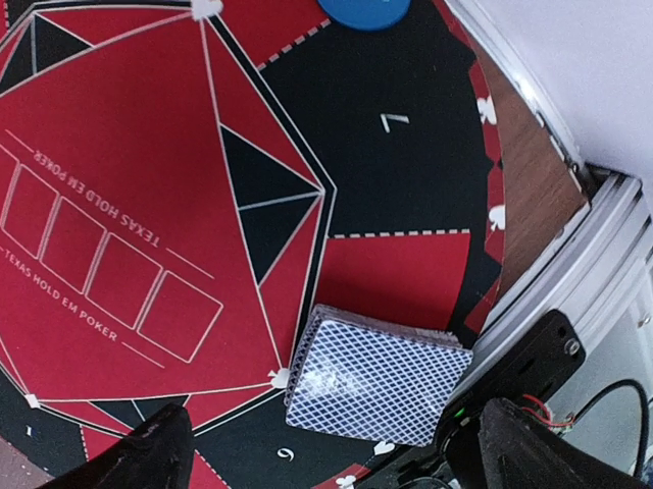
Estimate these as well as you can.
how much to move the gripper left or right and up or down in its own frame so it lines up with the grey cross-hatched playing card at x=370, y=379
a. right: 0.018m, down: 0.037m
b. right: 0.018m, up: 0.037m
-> a.
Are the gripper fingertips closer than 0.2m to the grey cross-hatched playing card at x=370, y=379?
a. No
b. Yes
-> b.
